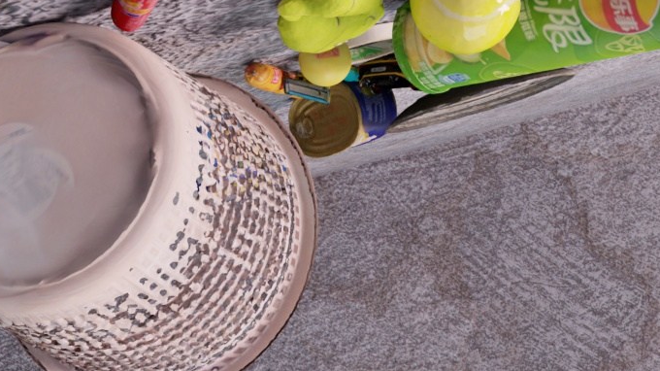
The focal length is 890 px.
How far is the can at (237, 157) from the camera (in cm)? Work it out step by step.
Edge pixels: (200, 169), (289, 169)
Real size ≈ 9.5 cm
Size in pixels = 289 − 200 = 89 px
Distance = focal length × real size ÷ size in pixels = 890 × 9.5 ÷ 89 = 95.0 cm
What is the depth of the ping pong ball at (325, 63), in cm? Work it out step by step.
Edge pixels: (301, 72), (351, 61)
Real size ≈ 3.9 cm
Size in pixels = √((351 − 301)² + (72 − 61)²) = 51 px
Distance = focal length × real size ÷ size in pixels = 890 × 3.9 ÷ 51 = 68.1 cm
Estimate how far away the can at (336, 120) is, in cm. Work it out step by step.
Edge pixels: (293, 134), (395, 98)
Real size ≈ 11.3 cm
Size in pixels = √((395 − 293)² + (134 − 98)²) = 108 px
Distance = focal length × real size ÷ size in pixels = 890 × 11.3 ÷ 108 = 93.1 cm
